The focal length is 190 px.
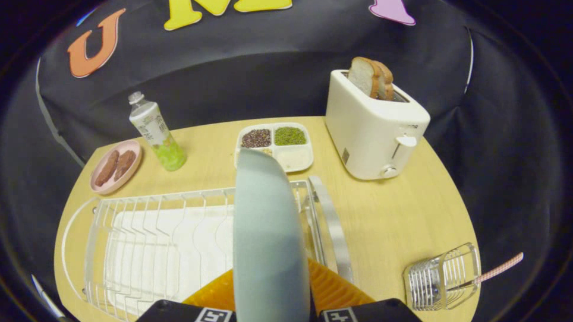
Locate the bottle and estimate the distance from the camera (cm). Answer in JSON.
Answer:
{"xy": [156, 133], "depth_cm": 31.4}

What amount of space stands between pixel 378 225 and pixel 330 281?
0.256 m

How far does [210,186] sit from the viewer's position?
376 millimetres

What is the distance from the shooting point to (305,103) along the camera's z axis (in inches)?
23.40

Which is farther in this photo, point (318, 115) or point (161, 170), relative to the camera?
point (318, 115)

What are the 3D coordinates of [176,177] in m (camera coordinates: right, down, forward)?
(-0.261, 0.037, 0.400)

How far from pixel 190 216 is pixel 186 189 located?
0.082 meters

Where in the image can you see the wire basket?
[441, 278]

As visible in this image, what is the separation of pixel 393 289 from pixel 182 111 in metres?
0.765

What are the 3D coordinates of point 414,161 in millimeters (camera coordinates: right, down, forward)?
(341, -12, 428)

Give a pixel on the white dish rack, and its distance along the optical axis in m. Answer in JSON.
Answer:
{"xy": [156, 246], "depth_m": 0.256}

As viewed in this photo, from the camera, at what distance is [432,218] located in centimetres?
29.7

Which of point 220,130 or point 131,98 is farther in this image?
point 220,130

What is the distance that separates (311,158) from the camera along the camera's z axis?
41.0 centimetres

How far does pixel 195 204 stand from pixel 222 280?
10.94 inches

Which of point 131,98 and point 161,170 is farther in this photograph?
point 161,170

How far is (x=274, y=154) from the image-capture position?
1.385ft

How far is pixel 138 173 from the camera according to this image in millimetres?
418

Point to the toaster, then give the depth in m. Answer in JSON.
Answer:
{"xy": [372, 124], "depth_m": 0.275}

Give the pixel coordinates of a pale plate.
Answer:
(268, 258)

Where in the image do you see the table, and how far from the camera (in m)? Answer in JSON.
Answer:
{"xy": [393, 216], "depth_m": 0.313}

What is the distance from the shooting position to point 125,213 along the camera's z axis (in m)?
0.299

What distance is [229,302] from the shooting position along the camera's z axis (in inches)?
2.73
